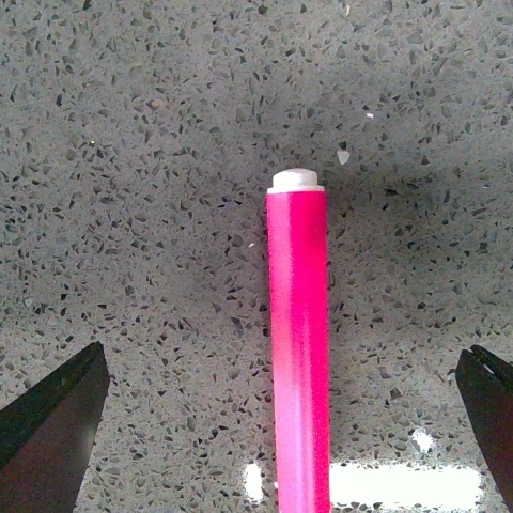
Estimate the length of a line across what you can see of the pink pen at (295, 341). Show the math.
Real size ≈ 1.4 cm
Edge pixels: (272, 342), (327, 340)
Size in the image = √((327 − 272)² + (342 − 340)²) = 55 px
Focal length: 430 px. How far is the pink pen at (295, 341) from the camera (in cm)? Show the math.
Distance = focal length × real size / size in the image = 430 × 1.4 / 55 = 10.9 cm
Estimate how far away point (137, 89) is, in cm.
11.8
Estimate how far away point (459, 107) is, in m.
0.115
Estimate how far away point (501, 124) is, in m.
0.115
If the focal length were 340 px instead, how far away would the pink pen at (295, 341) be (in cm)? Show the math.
Distance = focal length × real size / size in the image = 340 × 1.4 / 55 = 8.7 cm
